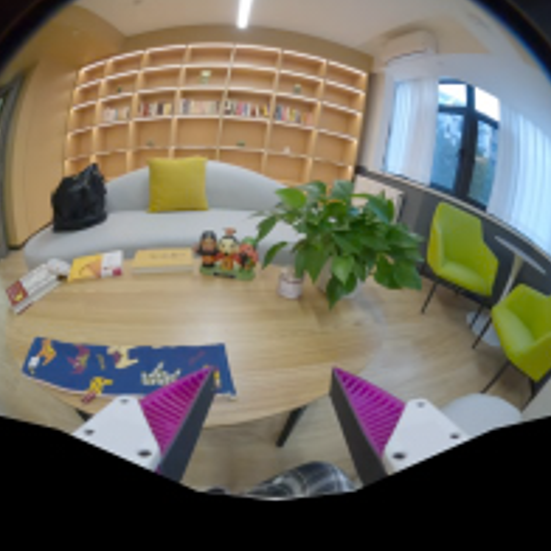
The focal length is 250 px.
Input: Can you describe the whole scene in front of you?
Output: I'm facing a wooden table in a lounge-like room, with a leafy plant, some books, small colourful figurines and a patterned cloth on it. Behind it is a pale sofa in front of a lit wall of shelves, and green chairs stand near a window on the right.
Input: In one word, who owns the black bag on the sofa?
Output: Unknown
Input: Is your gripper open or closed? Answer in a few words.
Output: It is open.
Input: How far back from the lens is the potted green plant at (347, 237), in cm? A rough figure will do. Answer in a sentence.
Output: The depth is 54 centimeters.
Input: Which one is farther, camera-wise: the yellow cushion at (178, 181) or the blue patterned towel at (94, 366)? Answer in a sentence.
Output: The more distant is the yellow cushion.
